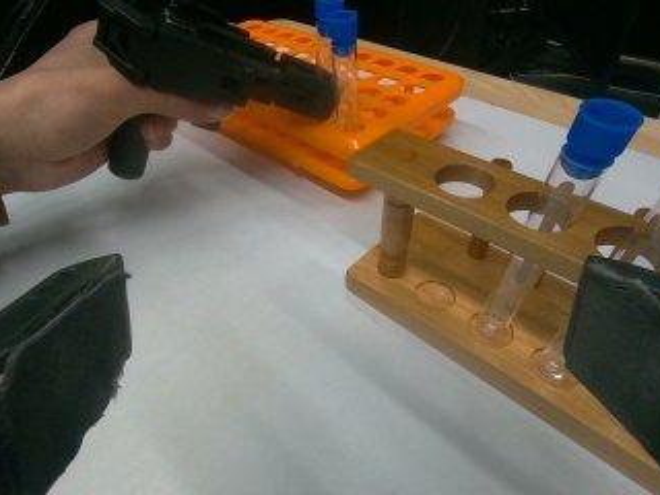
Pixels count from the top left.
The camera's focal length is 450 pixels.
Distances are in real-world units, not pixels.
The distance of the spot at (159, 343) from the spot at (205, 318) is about 2.6 centimetres.
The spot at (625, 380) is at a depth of 7.8 centimetres.
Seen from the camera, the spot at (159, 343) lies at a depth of 22.8 centimetres.
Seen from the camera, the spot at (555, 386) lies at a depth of 19.0 centimetres.
